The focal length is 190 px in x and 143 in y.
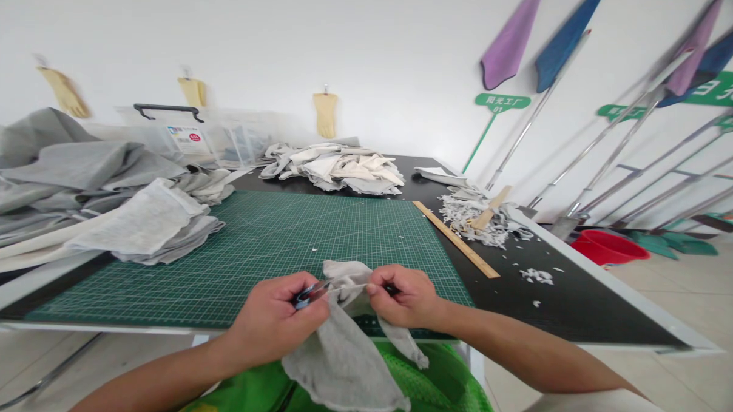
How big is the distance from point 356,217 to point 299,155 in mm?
433

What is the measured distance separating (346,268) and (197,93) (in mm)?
1488

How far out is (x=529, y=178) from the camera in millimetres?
1640

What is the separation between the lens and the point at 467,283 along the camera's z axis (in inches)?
13.73

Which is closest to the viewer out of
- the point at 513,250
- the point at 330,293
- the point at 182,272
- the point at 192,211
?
the point at 330,293

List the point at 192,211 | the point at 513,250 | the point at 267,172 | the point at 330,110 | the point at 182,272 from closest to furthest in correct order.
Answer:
the point at 182,272, the point at 192,211, the point at 513,250, the point at 267,172, the point at 330,110

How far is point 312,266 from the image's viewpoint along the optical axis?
346 millimetres

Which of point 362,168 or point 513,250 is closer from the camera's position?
point 513,250

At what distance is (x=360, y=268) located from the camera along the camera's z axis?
0.842 ft

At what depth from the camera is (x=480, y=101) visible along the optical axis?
42.53 inches

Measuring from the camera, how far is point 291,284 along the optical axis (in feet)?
0.583

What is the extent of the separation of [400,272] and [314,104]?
4.267 feet

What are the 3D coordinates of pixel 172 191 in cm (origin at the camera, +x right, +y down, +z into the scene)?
(-41.3, -4.0, 38.1)

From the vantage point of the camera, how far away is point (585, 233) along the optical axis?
1603 mm

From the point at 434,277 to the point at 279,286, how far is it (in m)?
0.283

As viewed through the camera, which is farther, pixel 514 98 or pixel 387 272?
pixel 514 98

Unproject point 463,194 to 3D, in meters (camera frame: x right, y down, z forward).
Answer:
(0.369, -0.061, 0.723)

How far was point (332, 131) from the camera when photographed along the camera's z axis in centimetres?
115.7

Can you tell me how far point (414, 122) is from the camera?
1.188 meters

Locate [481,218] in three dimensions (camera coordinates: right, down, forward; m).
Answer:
(0.316, 0.046, 0.523)

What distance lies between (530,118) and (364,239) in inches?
57.06

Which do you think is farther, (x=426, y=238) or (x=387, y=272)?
(x=426, y=238)

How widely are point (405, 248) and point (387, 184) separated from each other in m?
0.343
